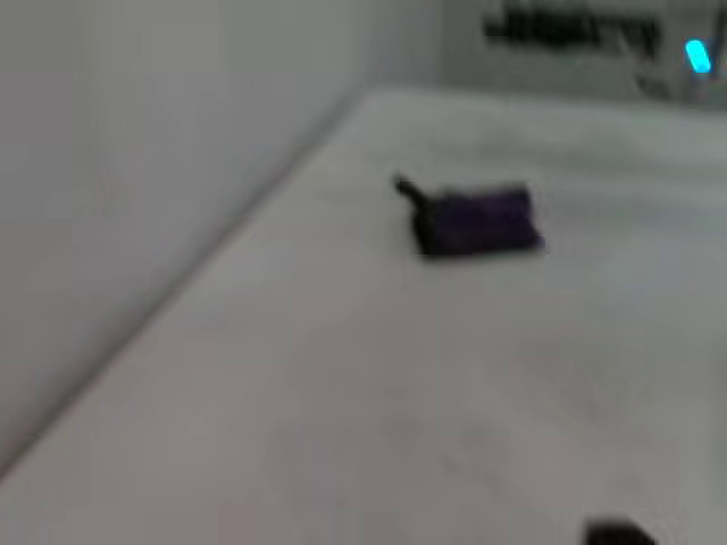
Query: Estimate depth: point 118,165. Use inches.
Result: ~20.2 in
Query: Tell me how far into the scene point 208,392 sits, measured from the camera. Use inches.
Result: ~19.7 in
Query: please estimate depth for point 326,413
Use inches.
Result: ~19.0 in
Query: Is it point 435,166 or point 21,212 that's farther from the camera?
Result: Point 435,166
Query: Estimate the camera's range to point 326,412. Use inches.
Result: ~19.0 in
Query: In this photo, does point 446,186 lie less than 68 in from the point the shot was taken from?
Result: Yes
